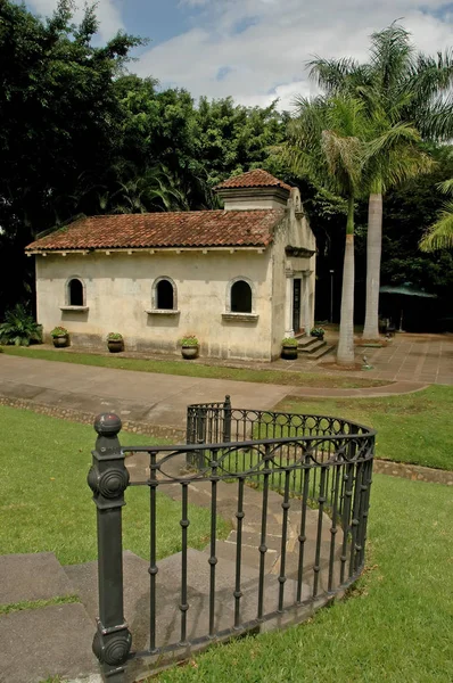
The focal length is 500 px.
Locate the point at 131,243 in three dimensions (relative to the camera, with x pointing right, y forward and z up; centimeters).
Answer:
(-336, 1780, 348)

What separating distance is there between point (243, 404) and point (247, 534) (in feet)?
20.9

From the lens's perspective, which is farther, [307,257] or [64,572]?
[307,257]

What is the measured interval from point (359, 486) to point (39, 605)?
224 cm

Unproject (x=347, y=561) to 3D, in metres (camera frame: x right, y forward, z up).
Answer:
(0.96, 3.99, -1.75)

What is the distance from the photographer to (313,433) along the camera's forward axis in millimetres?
9586

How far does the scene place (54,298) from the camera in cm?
2002

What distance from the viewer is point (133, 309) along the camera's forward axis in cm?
1856

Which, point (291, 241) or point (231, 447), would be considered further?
point (291, 241)

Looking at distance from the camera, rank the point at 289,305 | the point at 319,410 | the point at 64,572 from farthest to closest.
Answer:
the point at 289,305 → the point at 319,410 → the point at 64,572

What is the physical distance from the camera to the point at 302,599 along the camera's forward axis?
3.19m

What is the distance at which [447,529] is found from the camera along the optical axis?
5.41 metres

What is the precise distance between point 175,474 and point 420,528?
12.2ft

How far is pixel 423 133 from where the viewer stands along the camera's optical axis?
1992 cm

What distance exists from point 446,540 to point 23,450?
5.96m

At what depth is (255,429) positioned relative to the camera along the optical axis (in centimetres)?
1000

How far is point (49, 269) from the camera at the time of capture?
20.0 metres

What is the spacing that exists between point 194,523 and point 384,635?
2537 mm

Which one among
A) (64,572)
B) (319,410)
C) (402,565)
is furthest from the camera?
(319,410)

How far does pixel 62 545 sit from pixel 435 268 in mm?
22842

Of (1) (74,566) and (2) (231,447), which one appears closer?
(2) (231,447)

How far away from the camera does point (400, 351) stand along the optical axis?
1892 cm

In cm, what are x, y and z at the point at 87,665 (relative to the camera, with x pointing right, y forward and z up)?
(-66, 239, -154)
